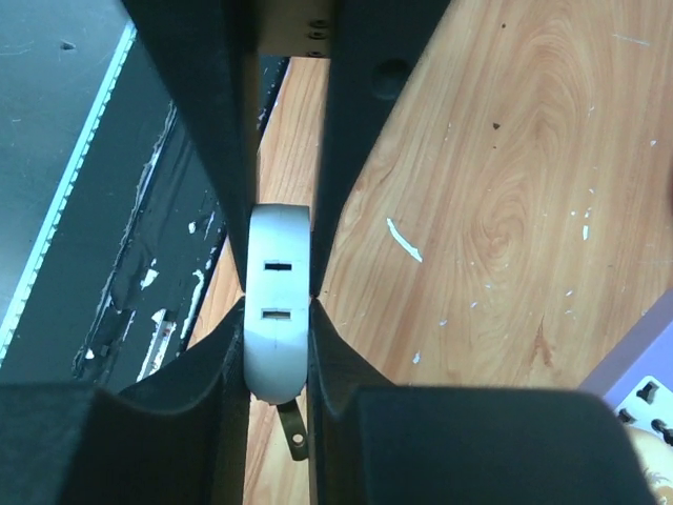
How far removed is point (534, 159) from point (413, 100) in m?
0.085

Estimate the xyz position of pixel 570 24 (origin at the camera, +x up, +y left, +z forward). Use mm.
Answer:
(150, -153, 308)

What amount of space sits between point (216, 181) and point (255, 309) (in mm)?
34

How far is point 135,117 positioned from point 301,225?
25.0cm

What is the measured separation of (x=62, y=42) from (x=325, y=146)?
33.8 cm

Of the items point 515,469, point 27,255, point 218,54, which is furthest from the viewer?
point 27,255

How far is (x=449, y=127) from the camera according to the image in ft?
0.981

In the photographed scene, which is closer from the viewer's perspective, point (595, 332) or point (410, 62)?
point (410, 62)

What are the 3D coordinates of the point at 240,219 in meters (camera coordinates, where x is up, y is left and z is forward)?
(0.009, 0.027, 0.124)

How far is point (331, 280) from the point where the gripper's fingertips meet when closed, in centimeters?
13.7

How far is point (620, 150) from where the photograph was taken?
0.948 feet

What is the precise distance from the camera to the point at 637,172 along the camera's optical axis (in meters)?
0.286

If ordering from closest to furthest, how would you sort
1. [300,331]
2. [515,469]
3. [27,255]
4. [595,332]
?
[515,469] < [300,331] < [595,332] < [27,255]

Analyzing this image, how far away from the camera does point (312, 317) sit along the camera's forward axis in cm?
12.3

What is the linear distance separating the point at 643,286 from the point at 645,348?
0.048 meters

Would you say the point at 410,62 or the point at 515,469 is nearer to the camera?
the point at 515,469

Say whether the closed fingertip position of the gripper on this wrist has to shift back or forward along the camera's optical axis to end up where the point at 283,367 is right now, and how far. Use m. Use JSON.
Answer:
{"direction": "back", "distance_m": 0.037}

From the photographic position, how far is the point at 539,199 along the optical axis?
287 millimetres

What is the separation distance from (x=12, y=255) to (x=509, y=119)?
350 mm

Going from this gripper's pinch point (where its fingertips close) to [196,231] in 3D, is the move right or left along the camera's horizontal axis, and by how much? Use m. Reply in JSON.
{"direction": "left", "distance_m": 0.076}

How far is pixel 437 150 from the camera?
29.7 centimetres

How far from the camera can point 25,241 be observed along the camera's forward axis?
301mm

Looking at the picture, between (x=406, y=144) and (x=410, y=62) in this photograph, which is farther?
(x=406, y=144)

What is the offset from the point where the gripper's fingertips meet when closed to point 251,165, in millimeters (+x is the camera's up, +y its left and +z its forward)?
(42, 4, -29)

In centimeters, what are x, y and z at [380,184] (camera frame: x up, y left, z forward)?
(4.4, -2.7, 29.5)

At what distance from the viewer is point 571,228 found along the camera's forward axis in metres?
0.282

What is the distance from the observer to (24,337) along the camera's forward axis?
0.287m
